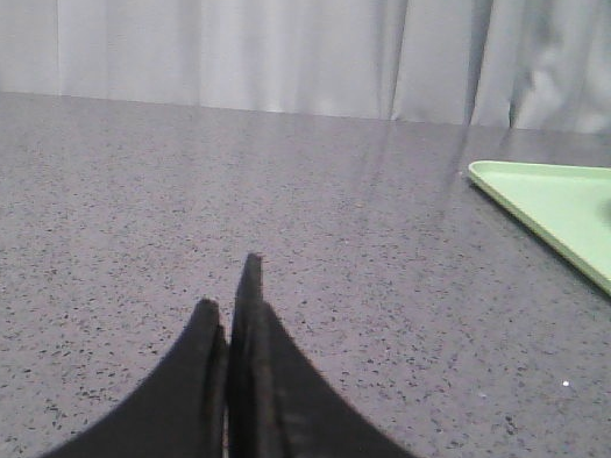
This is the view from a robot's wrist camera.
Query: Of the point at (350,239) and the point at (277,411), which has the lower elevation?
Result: The point at (350,239).
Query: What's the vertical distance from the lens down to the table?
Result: 162 millimeters.
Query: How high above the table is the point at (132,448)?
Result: 111 millimeters.
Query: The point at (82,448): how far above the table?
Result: 110 millimeters.
